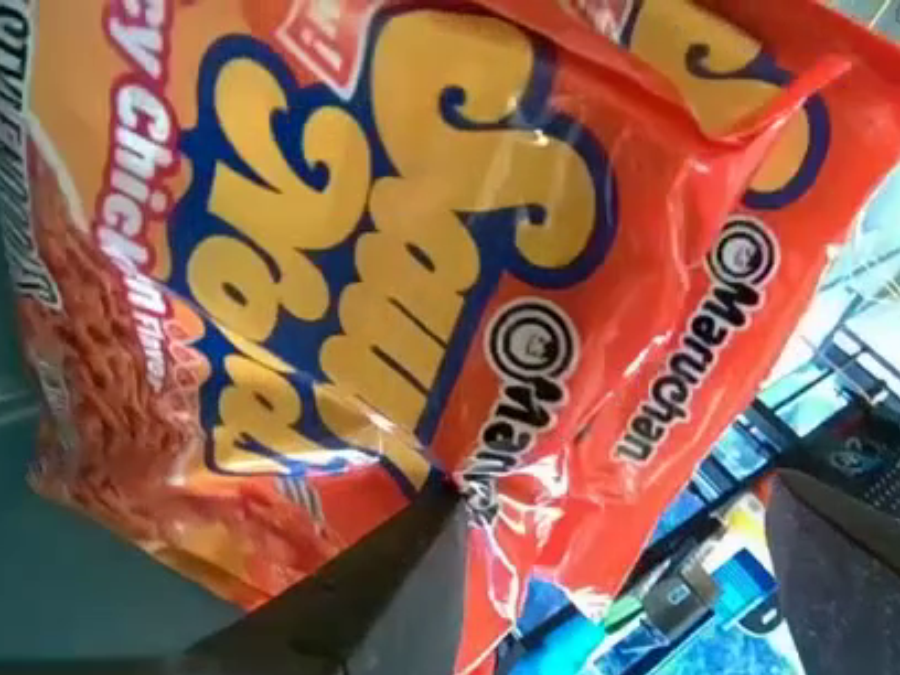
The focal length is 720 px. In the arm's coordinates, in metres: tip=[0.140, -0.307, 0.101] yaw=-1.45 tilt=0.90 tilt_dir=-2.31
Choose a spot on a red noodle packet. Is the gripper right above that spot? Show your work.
Red noodle packet: pixel (468, 287)
Spot straight below the gripper: (245, 137)
Error right in the image: about -0.001 m
Error up in the image: about 0.026 m (as if seen from straight overhead; perspective puts the point's pixel below the landing spot)
Image right, in the arm's axes = (cos(yaw), sin(yaw)) = (cos(-1.45), sin(-1.45)) = (0.121, -0.993)
Image up, in the arm's axes = (-sin(yaw), cos(yaw)) = (0.993, 0.121)
Move = error right * image right + error up * image up = -0.001 * (0.121, -0.993) + 0.026 * (0.993, 0.121) = (0.026, 0.004) m
Target = tip + move = (0.140, -0.307) + (0.026, 0.004) = (0.166, -0.303) m
Length of the move = sqrt(0.026^2 + 0.004^2) = 0.026 m
Lined up (within 0.02 m)? 0.026 >= 0.02, so no
